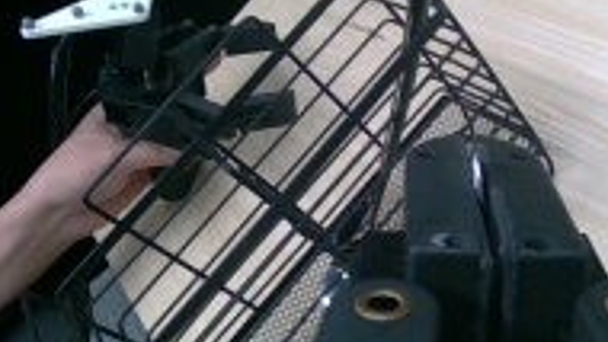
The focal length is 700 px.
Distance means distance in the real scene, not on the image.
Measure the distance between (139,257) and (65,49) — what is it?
0.520 feet

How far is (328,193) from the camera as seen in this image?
0.433 metres

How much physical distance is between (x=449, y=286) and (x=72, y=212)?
445 mm

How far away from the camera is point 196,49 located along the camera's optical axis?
1.674 feet

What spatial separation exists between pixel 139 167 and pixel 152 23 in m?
0.098

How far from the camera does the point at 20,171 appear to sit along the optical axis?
3.985 feet

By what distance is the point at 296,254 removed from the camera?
43.1 centimetres

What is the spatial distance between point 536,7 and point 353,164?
0.150 m

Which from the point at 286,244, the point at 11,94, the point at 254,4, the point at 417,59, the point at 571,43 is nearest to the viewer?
the point at 417,59

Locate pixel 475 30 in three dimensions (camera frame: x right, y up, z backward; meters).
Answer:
(0.112, 0.092, -0.441)

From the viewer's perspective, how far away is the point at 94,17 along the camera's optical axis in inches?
16.96

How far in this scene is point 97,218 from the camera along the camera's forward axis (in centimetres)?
50.2

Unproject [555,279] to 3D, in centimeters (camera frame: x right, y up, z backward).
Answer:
(2.7, -1.2, -7.3)

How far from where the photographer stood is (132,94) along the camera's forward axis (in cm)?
45.7

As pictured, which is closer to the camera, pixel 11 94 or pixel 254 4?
pixel 254 4

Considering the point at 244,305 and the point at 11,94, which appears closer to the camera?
the point at 244,305

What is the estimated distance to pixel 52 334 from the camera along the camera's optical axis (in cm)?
48.8

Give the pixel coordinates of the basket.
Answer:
(248, 206)
